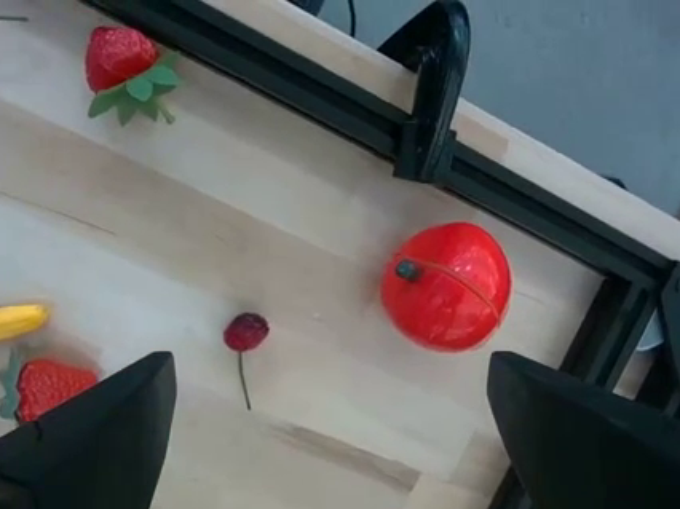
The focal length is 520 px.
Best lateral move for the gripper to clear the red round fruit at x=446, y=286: left.
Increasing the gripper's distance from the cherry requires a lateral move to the right.
